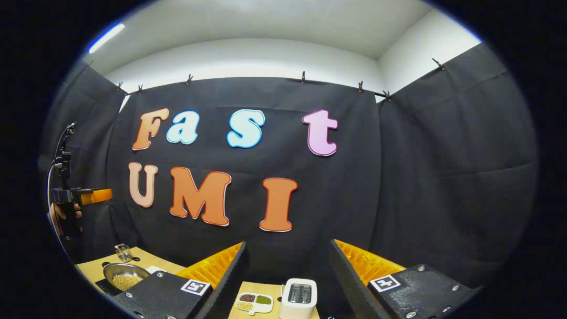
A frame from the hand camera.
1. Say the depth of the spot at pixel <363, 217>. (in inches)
about 24 inches
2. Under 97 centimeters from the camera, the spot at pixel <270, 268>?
yes
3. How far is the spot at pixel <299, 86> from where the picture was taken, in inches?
about 32 inches
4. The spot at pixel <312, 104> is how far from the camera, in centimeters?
about 78 centimeters
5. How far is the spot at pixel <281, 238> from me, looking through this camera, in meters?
about 0.63 meters
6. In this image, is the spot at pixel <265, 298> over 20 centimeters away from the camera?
yes
